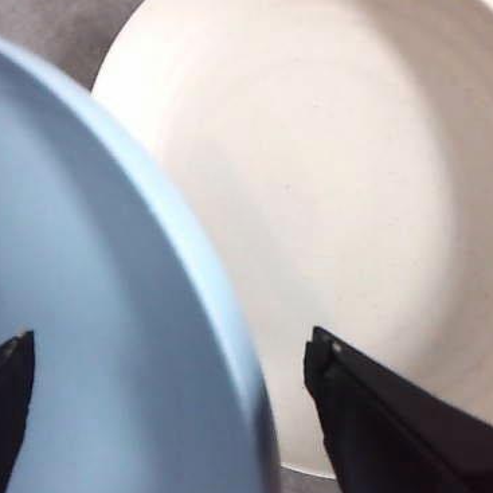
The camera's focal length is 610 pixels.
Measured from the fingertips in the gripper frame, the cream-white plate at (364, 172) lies 7.1 cm right, 1.1 cm up and 10.5 cm forward.
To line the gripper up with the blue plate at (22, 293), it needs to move 4.6 cm left.
